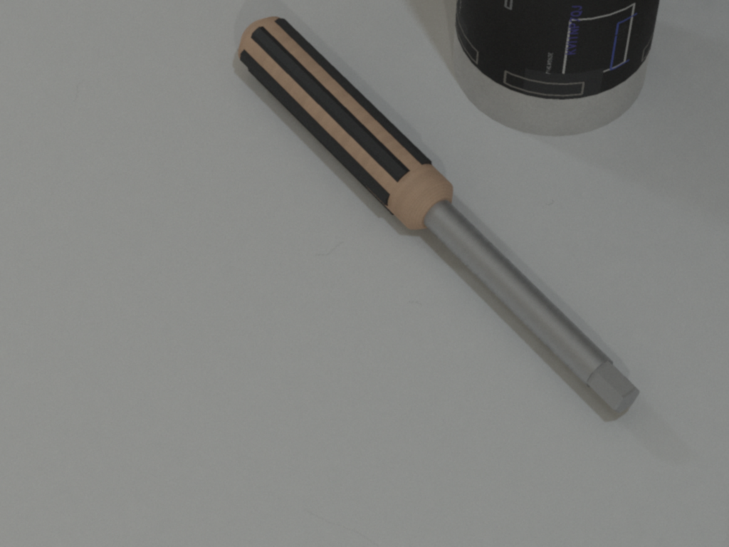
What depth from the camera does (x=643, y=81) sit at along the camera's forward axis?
57.4cm

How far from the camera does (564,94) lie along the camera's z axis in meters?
0.552

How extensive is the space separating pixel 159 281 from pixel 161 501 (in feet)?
0.208

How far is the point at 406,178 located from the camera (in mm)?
536

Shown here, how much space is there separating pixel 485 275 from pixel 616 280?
0.119 ft

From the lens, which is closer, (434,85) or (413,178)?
(413,178)

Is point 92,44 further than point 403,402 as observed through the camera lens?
Yes

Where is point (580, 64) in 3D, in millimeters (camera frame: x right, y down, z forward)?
(55, -53, 543)

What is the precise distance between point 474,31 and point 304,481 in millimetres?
129

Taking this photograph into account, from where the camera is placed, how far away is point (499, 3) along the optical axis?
0.534 meters

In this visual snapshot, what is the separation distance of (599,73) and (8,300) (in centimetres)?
16.1

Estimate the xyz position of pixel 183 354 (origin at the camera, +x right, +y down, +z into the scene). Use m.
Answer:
(-0.045, 0.020, 0.523)

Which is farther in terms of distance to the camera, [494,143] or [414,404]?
[494,143]

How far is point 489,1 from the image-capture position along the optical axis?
0.536 meters

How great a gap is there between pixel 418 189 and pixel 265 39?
0.063 metres

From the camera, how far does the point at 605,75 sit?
1.803 ft

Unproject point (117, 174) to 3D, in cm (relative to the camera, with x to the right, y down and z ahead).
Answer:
(-6.5, -2.6, 55.6)

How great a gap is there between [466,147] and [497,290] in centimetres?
5.5

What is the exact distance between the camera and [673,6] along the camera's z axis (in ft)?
1.948

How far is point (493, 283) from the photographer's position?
20.63 inches

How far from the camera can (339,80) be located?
0.555 m
